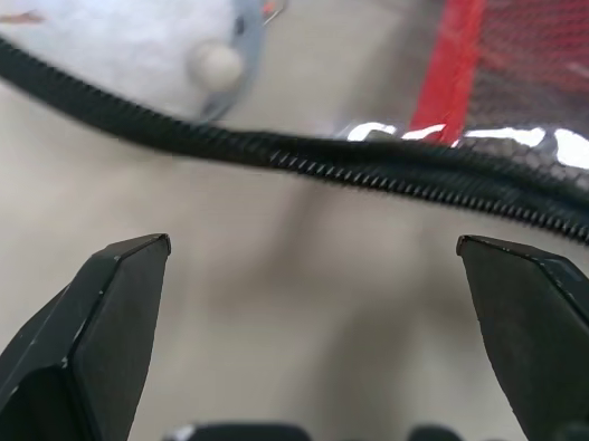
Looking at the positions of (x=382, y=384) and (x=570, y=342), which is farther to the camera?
(x=382, y=384)

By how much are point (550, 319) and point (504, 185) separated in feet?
0.116

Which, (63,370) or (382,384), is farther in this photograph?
(382,384)

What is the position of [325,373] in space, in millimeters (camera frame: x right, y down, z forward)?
(8, 40, 115)

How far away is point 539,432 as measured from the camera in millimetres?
77

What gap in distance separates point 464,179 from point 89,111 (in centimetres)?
8.1

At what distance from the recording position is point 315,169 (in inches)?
3.75

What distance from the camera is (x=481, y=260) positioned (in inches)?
3.77

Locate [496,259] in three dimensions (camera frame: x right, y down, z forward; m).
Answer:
(0.041, 0.008, 0.090)

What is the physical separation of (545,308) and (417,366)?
0.044 meters

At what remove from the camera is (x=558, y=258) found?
8.0 centimetres

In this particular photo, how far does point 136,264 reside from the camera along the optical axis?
0.264ft

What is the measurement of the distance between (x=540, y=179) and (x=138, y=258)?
8.8 centimetres

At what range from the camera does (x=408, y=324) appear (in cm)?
11.5

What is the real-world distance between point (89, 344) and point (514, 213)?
8.9 cm

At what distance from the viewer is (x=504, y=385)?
0.087 m

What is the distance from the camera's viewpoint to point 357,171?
93 mm

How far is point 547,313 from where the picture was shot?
0.073 meters

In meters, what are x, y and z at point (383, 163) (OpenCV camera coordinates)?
(0.019, -0.012, 0.094)

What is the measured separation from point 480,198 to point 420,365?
0.044m
